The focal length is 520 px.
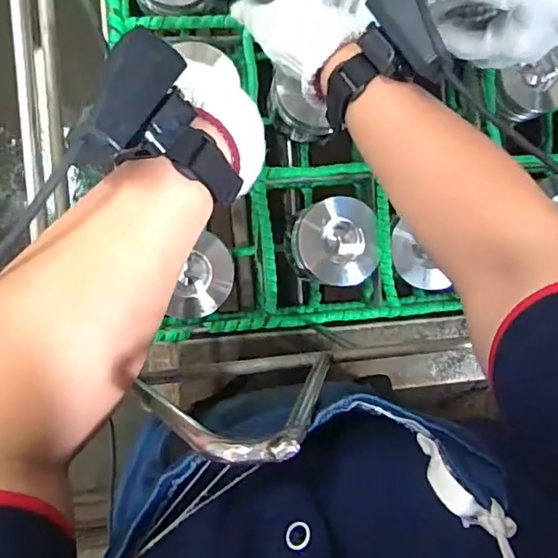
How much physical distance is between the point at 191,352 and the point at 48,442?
0.352 meters

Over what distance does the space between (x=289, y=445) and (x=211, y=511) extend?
0.075 meters

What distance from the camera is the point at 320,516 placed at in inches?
9.22

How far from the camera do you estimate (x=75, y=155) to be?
0.808ft

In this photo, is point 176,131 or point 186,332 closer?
point 176,131

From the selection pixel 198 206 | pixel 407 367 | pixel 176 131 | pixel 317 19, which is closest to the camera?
pixel 176 131

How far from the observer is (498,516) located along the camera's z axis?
8.42 inches

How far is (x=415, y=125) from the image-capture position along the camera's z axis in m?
0.345

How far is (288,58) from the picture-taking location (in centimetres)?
39.5

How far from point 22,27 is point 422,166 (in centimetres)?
25.2

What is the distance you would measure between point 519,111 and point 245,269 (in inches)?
14.81

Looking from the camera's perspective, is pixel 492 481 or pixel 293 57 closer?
pixel 492 481

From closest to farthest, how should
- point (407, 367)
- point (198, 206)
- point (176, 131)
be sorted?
1. point (176, 131)
2. point (198, 206)
3. point (407, 367)

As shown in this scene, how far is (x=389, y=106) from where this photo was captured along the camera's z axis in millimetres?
354

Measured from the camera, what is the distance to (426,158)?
1.128 feet

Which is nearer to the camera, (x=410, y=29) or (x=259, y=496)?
(x=259, y=496)

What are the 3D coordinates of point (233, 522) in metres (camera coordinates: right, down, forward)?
(-0.021, 0.113, 0.243)

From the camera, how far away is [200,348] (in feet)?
1.959

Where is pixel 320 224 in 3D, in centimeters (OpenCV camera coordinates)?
(4.4, -5.9, 56.1)

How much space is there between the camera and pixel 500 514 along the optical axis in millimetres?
215

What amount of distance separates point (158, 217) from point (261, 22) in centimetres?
22.2

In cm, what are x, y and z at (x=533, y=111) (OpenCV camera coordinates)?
(29.9, -19.7, 61.4)

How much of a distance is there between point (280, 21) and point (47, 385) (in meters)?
0.311
